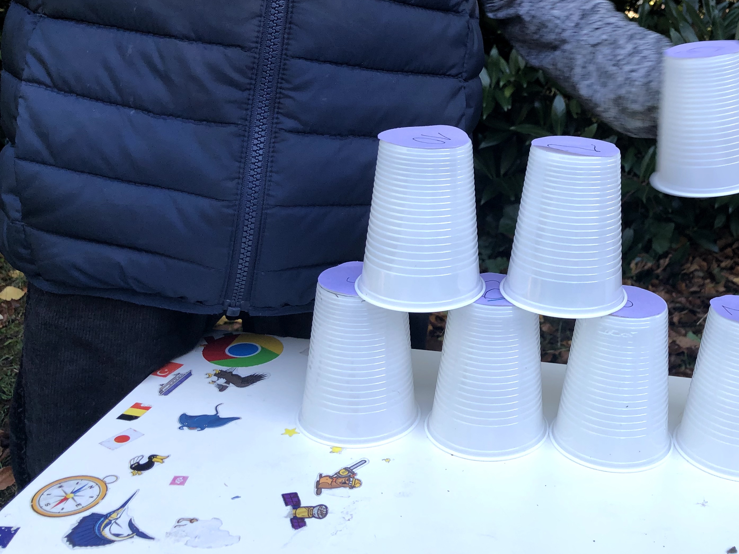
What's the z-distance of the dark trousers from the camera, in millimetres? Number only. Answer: 726
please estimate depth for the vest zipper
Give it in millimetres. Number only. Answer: 679
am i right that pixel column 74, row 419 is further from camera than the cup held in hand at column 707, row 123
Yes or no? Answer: yes
